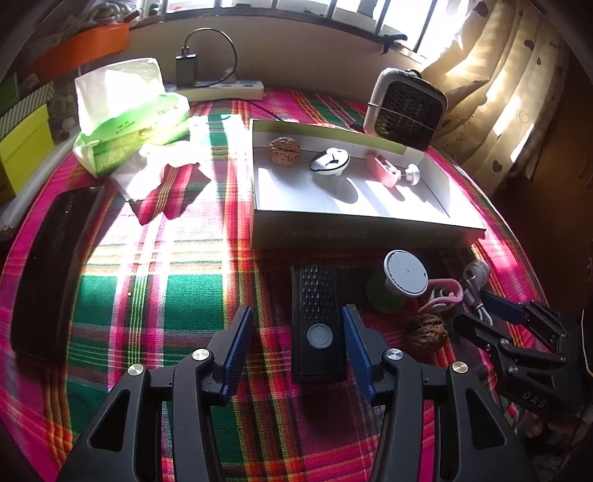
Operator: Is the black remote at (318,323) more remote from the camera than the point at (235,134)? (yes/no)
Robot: No.
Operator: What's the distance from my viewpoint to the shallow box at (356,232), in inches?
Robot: About 6.0 inches.
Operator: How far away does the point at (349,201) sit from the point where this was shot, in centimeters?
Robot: About 20.6 centimeters.
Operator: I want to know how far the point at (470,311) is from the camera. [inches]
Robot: The point at (470,311) sits about 6.3 inches away.
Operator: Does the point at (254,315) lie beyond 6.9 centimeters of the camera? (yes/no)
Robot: Yes.
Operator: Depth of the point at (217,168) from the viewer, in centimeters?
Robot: 20.1 centimeters.
